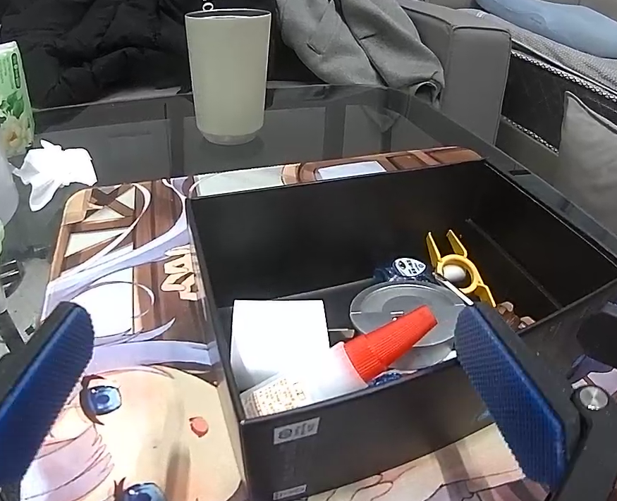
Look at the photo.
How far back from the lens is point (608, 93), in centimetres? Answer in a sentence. The distance between the lens and point (608, 93) is 74.4cm.
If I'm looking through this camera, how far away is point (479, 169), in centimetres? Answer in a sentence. The camera sees point (479, 169) at a depth of 23.9cm.
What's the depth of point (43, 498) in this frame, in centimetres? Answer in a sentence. Point (43, 498) lies at roughly 13.4cm from the camera.
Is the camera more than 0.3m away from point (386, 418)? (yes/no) No
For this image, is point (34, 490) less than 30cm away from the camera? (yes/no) Yes
